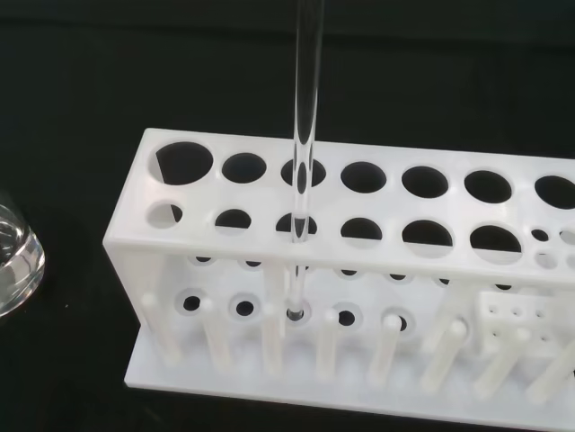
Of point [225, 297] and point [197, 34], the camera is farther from point [197, 34].
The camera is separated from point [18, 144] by 39.0 cm.
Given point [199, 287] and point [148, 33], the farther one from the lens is point [148, 33].
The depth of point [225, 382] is 28.2 cm.
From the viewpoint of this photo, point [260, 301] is 31.3 cm away.
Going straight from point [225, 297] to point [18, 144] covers 19.8 cm.
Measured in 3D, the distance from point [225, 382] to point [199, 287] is 5.9 cm.
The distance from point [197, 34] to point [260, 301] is 26.2 cm.
